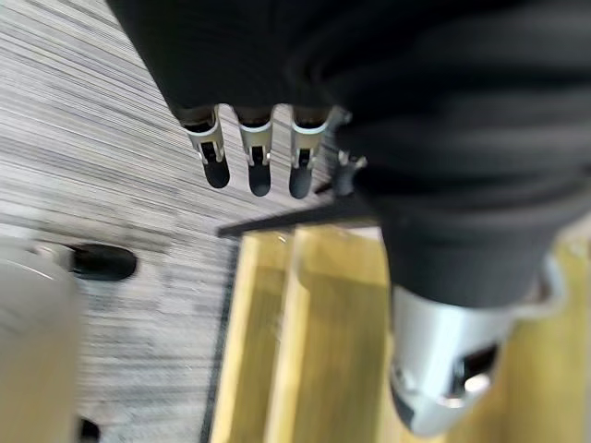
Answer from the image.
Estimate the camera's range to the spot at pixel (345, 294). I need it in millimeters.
472
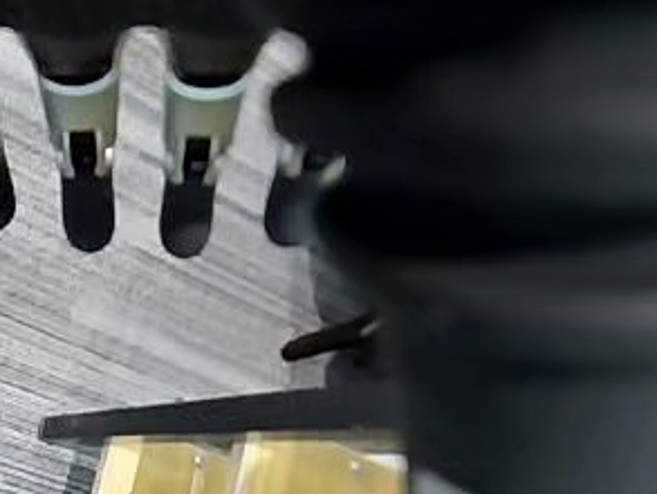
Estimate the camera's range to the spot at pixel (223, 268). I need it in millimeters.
791
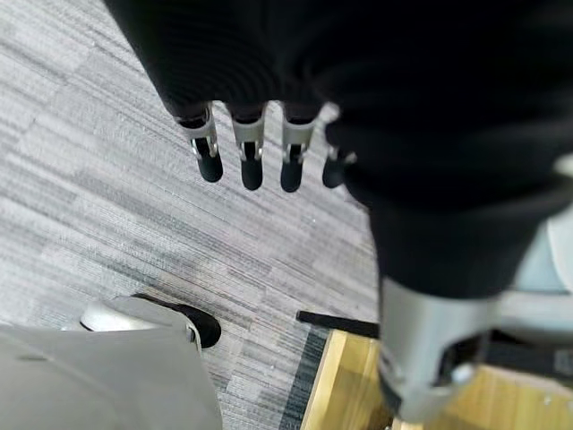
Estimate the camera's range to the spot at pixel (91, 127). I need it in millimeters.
517
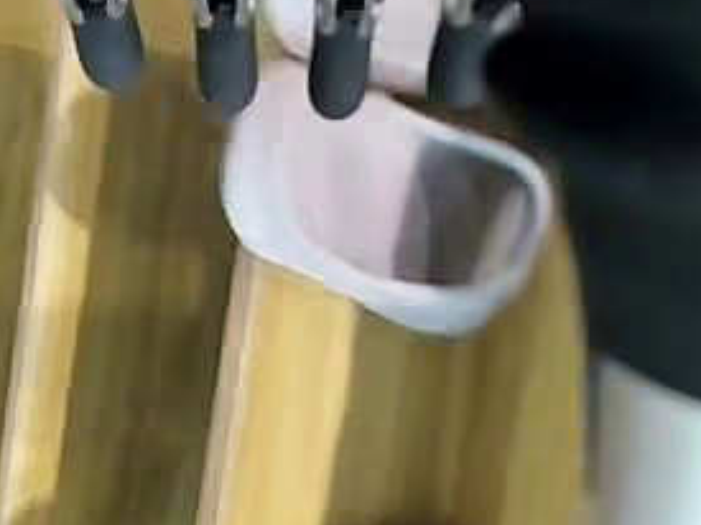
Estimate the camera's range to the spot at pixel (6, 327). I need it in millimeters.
642
